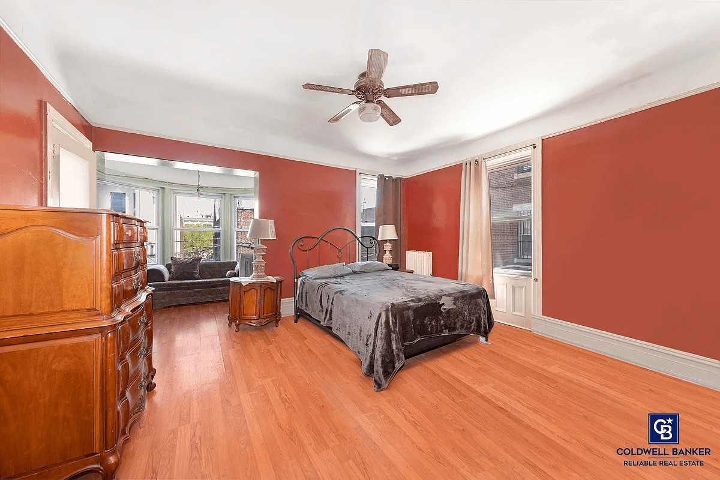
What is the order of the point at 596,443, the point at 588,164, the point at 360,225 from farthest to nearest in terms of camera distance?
the point at 360,225
the point at 588,164
the point at 596,443

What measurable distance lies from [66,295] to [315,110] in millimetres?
2821

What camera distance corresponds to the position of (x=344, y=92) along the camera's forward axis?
7.39 ft

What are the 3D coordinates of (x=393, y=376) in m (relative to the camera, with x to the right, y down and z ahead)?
(0.29, 1.16, 2.28)

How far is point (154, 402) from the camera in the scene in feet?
6.43

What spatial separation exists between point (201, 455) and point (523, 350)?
3.01 metres

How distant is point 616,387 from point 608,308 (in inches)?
38.3

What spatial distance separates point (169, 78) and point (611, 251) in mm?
4763

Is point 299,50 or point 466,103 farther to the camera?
point 466,103

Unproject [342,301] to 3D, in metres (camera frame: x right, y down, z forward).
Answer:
(-0.18, 0.64, 2.81)

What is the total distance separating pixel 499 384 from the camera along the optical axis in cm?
223

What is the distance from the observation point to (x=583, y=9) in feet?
5.94

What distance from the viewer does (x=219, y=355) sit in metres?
2.75

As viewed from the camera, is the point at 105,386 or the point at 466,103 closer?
the point at 105,386

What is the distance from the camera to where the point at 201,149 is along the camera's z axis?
12.3 feet

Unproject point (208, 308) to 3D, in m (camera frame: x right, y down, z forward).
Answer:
(-2.62, 1.18, 4.67)

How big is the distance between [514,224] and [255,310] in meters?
3.77

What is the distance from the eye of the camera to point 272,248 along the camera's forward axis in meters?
4.20

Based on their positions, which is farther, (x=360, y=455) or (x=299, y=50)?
(x=299, y=50)

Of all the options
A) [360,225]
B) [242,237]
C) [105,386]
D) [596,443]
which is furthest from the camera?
[242,237]

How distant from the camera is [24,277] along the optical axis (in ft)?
3.90

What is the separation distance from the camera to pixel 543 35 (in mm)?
2023

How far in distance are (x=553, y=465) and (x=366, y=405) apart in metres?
1.11
